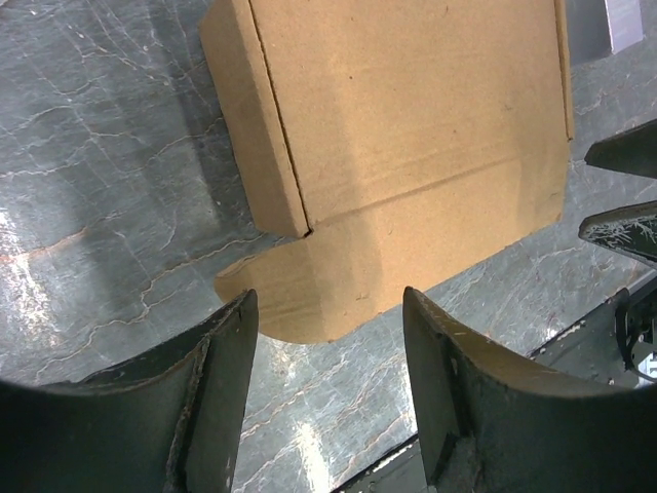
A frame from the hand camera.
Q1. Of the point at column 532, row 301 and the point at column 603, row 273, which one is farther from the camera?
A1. the point at column 603, row 273

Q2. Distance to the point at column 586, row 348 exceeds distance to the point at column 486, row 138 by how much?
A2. 17.2 cm

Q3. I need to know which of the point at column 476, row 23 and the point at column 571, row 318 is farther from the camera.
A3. the point at column 571, row 318

